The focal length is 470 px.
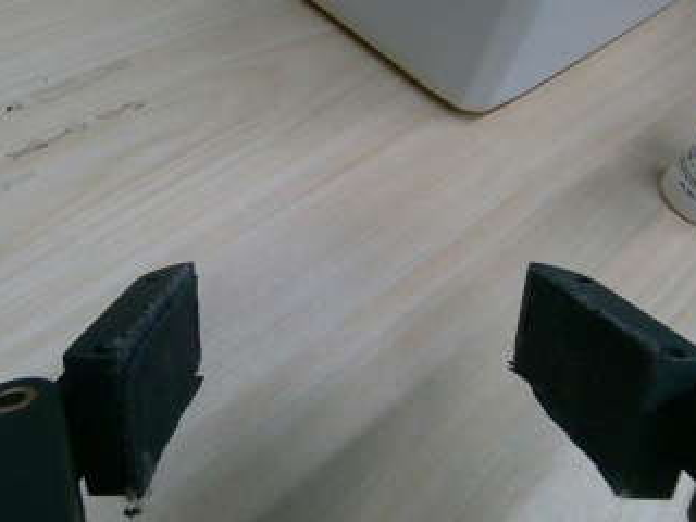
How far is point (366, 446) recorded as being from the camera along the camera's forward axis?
12.6 centimetres

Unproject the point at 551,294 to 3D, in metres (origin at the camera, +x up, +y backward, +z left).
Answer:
(-0.006, -0.089, -0.037)

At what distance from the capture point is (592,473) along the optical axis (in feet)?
0.429

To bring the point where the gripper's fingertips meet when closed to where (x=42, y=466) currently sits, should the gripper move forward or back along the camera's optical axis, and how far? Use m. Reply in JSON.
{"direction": "back", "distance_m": 0.064}

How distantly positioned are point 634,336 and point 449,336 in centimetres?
7.5

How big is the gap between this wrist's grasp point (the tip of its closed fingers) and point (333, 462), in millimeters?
46

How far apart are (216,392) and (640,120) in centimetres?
20.7

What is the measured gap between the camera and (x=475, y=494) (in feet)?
0.405

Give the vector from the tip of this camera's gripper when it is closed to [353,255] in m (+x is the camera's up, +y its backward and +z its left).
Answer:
(0.009, -0.042, 0.001)

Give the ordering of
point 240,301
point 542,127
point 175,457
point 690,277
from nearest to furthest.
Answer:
point 175,457
point 240,301
point 690,277
point 542,127

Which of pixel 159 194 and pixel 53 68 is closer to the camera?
pixel 159 194

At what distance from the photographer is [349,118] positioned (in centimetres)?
18.9

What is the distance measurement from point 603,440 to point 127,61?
0.682 feet

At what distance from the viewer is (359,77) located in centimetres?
20.3

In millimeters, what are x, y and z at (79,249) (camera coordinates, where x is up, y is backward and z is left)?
(4, -144, 85)

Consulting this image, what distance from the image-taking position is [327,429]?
12.7 cm

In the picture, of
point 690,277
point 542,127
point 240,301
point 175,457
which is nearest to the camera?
point 175,457

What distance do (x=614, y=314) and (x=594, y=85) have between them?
183 millimetres

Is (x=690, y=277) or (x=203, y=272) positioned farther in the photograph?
(x=690, y=277)

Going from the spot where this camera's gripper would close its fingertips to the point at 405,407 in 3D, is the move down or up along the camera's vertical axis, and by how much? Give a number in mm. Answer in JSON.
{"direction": "down", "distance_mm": 33}

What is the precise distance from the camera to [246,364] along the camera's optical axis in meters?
0.132

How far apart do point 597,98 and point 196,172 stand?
0.177 metres

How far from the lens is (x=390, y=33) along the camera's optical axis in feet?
0.636

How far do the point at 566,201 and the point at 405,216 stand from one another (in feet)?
0.208

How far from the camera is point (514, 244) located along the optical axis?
16.8 centimetres

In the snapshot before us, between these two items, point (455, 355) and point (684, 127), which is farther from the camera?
point (684, 127)

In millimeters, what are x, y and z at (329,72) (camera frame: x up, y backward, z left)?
(81, -203, 8)
